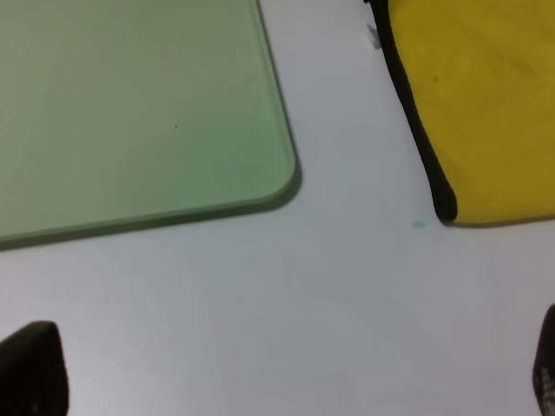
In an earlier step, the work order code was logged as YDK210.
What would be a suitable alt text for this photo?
A flat rounded-corner board and a dark-edged fabric item lie on a pale surface, with dark gripper tips at the lower corners.

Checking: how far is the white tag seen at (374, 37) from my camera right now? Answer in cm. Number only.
51

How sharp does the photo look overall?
Slightly soft, low resolution

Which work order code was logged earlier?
YDK210

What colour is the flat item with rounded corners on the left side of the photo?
It is a pale green.

